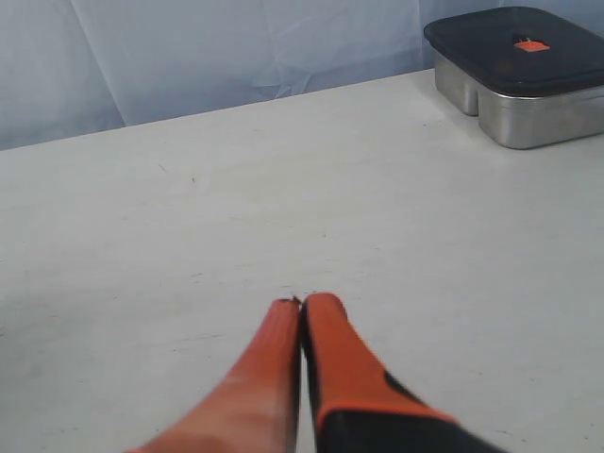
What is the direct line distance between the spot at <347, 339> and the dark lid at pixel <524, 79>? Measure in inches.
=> approximately 16.5 in
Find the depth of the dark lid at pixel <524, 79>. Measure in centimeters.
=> approximately 43.4 cm
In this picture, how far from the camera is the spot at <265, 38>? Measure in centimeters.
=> approximately 64.8 cm
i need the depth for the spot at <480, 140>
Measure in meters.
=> approximately 0.496 m
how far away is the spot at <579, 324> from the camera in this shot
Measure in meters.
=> approximately 0.305 m
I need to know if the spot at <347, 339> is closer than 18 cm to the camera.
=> yes
